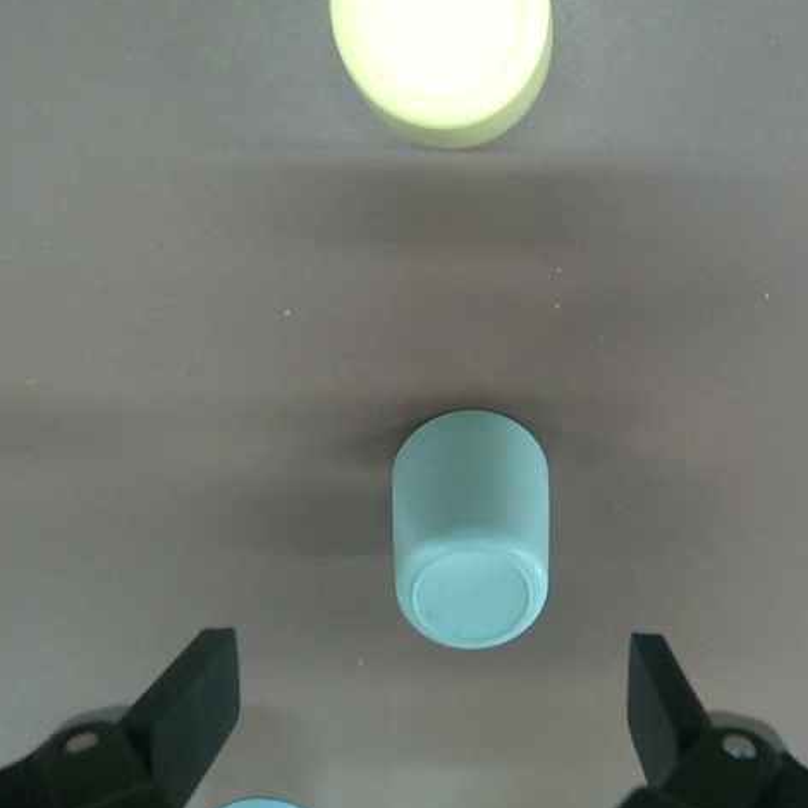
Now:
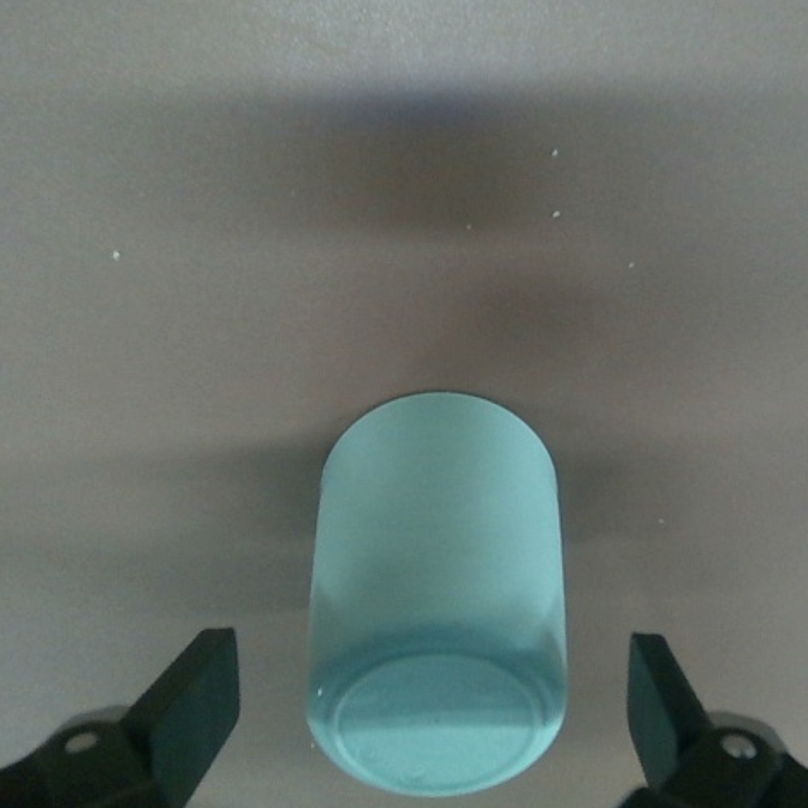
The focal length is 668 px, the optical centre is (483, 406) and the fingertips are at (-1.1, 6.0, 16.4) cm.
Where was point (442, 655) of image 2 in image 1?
[479, 551]
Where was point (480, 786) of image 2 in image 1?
[494, 641]
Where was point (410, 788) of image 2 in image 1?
[452, 640]
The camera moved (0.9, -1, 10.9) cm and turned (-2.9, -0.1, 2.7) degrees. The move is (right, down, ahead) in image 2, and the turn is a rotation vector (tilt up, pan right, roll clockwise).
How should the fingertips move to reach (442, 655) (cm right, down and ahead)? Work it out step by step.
Match in image 1: (479, 551)
Lens distortion: small
With the camera's turn undone = (479, 551) rotated by (2.9, 0.1, -2.7) degrees = (486, 516)
Shift in y = 516 - 655 = -139 px
Pixels from centre = 516 - 406 = 110 px
Depth = (focal length · move down - pixels from centre · move ahead) / shift = (668 · (-1) - 110 · 10.9) / (-139) = (-668 - 1199) / (-139) = -1867 / (-139) = 13.4 cm
Right of the camera = (x - centre x) · depth / focal length = (442 - 483) · 13.4 / 668 = -0.8 cm
Down from the camera = (y - centre y) · depth / focal length = (655 - 406) · 13.4 / 668 = 5.0 cm
From the fingertips = (right, down, depth) - fingertips = (-0.8, 5.0, 13.4) - (-1.1, 6.0, 16.4) = (0.3, -1.0, -3.0) cm
Between the fingers? maybe
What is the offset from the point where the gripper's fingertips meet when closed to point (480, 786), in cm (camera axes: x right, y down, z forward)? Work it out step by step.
Match in image 1: (494, 641)
Lens distortion: small
With the camera's turn undone = (494, 641) rotated by (2.9, 0.1, -2.7) degrees = (505, 603)
Shift in y = 603 - 786 = -183 px
Pixels from centre = 603 - 406 = 197 px
Depth = (focal length · move down - pixels from centre · move ahead) / shift = (668 · (-1) - 197 · 10.9) / (-183) = (-668 - 2147.3) / (-183) = -2815.3 / (-183) = 15.4 cm
Right of the camera = (x - centre x) · depth / focal length = (480 - 483) · 15.4 / 668 = -0.1 cm
Down from the camera = (y - centre y) · depth / focal length = (786 - 406) · 15.4 / 668 = 8.8 cm
From the fingertips = (right, down, depth) - fingertips = (-0.1, 8.8, 15.4) - (-1.1, 6.0, 16.4) = (1.0, 2.8, -1.0) cm
Between the fingers? no
